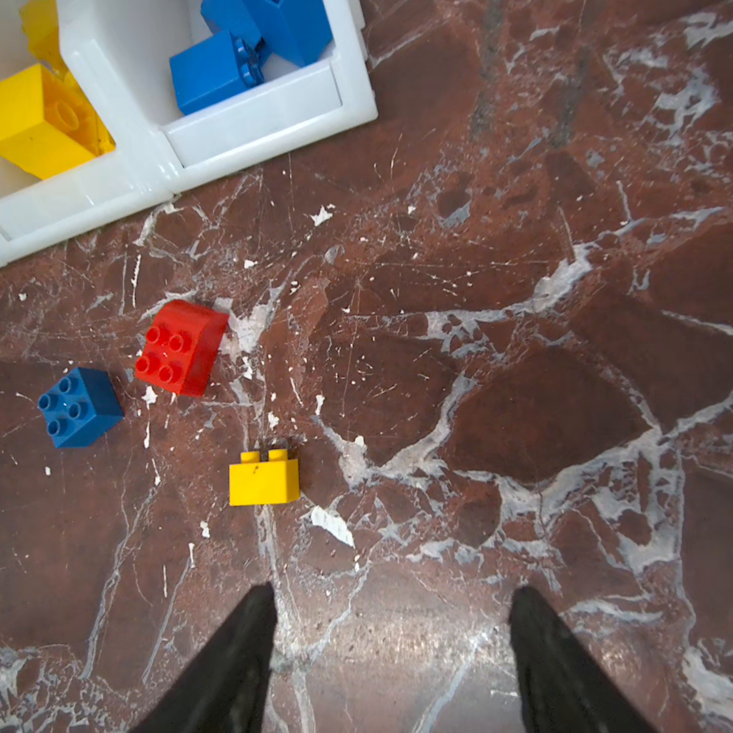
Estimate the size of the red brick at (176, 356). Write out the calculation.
Real span: about 4.6 cm
Opposite edges: (165, 389), (195, 304)
Apparent span = sqrt((195 - 165)^2 + (389 - 304)^2) = 90 px
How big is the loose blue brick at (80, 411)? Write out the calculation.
Real span: about 3.9 cm
Opposite edges: (65, 375), (93, 441)
Apparent span = sqrt((93 - 65)^2 + (441 - 375)^2) = 72 px
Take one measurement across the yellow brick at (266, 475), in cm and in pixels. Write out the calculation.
Real span: about 3.5 cm
Opposite edges: (229, 478), (298, 474)
Apparent span = sqrt((298 - 229)^2 + (478 - 474)^2) = 69 px
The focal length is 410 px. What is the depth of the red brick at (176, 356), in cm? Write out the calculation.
Distance = focal length * real span / apparent span = 410 * 4.6 / 90 = 21.0 cm
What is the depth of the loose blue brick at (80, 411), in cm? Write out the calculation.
Distance = focal length * real span / apparent span = 410 * 3.9 / 72 = 22.2 cm
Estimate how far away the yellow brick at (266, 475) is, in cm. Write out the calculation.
Distance = focal length * real span / apparent span = 410 * 3.5 / 69 = 20.8 cm
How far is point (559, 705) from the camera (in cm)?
6.8
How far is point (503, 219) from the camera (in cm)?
21.1
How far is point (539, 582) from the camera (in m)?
0.19
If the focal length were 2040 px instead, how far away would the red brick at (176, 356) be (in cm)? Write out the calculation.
Distance = focal length * real span / apparent span = 2040 * 4.6 / 90 = 104.3 cm
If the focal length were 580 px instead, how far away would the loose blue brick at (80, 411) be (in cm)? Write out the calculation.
Distance = focal length * real span / apparent span = 580 * 3.9 / 72 = 31.4 cm
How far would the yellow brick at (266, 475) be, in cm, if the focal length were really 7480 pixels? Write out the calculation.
Distance = focal length * real span / apparent span = 7480 * 3.5 / 69 = 379.4 cm
